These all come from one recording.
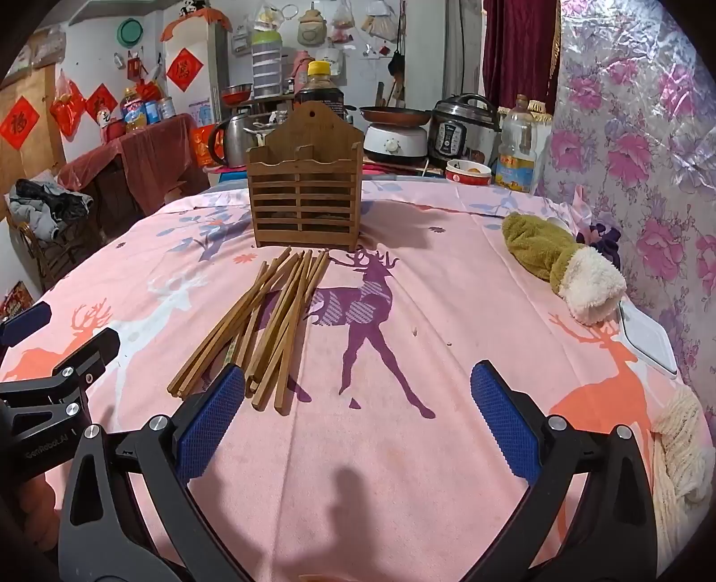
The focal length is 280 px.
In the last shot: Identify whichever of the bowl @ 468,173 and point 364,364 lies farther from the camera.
The bowl @ 468,173 is the farther one.
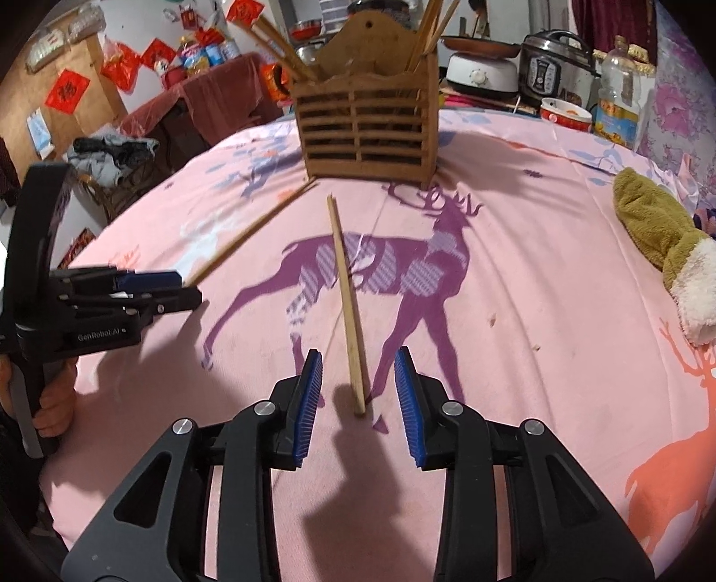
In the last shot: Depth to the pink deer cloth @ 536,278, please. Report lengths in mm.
The camera is 156 millimeters from the pink deer cloth @ 536,278.
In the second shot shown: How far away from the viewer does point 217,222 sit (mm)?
Maybe 262 millimeters.
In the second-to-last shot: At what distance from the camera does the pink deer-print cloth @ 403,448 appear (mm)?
That's 147 millimeters.
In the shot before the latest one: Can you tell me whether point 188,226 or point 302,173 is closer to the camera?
Point 302,173 is closer to the camera.
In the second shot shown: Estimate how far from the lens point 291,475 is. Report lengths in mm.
Maybe 104 millimeters.
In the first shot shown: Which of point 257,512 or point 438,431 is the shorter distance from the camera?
Point 257,512, I think.
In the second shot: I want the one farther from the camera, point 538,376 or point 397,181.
It's point 397,181.
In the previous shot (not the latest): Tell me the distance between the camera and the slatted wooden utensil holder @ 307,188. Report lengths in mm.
I'd estimate 322 millimeters.
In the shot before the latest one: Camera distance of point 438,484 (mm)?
Around 125 millimeters.
